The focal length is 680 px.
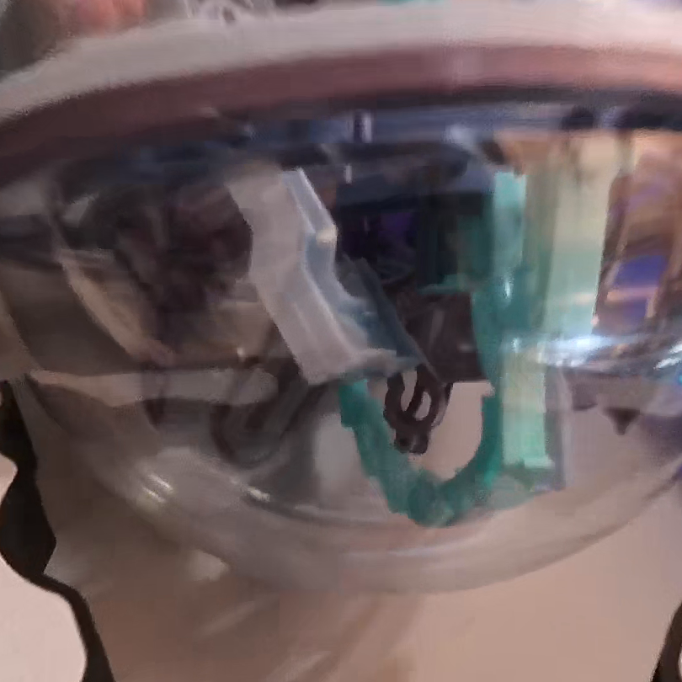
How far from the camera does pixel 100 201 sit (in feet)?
0.275

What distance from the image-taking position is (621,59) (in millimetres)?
65

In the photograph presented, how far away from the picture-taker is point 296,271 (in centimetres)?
8.0

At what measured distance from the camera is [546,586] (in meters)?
0.224

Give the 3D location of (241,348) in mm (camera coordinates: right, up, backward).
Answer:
(-12, -2, -88)

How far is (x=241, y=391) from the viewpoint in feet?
0.300

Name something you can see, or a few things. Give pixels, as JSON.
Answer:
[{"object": "grey seam ring", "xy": [396, 72]}]

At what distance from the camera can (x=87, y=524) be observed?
16.7 cm

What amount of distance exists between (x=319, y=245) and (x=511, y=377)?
0.093 feet

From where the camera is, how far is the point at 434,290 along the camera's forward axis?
8.0 cm

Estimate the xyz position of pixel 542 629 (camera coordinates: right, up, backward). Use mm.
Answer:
(68, -98, -214)

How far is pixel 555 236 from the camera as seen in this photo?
0.076 meters
